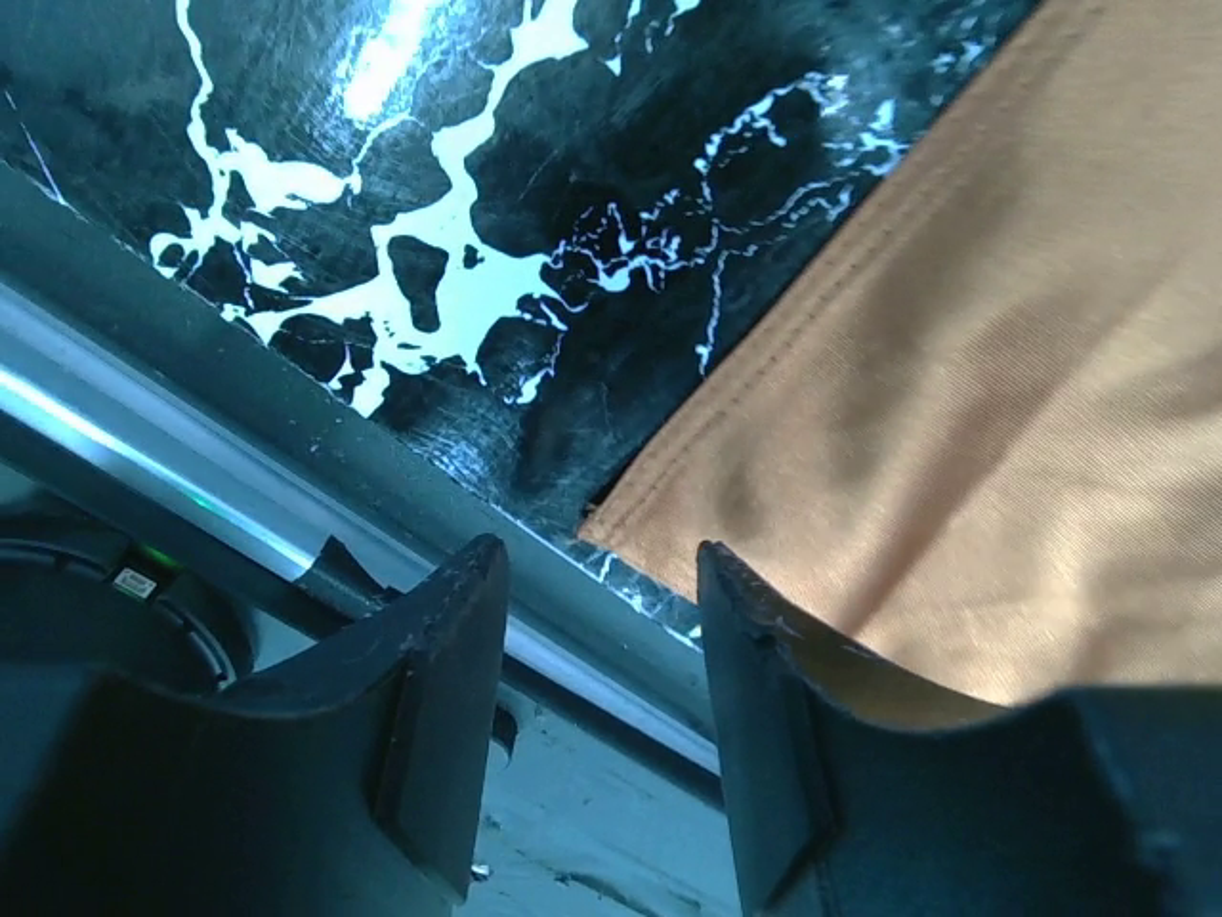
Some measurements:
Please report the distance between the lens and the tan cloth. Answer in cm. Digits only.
14.0
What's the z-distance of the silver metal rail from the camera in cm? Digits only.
15.1
